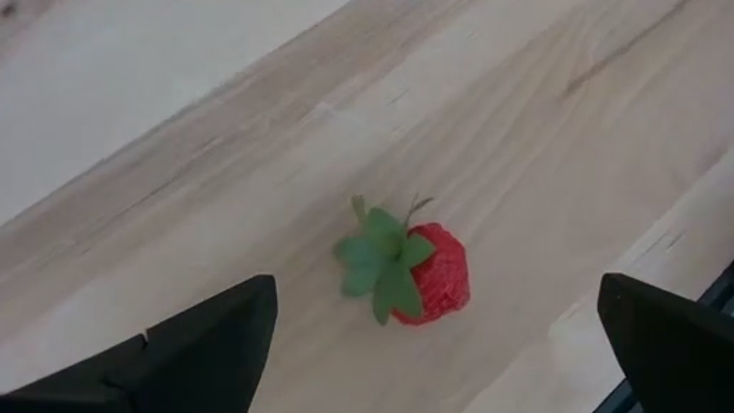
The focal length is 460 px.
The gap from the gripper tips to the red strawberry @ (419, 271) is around 0.04 m.
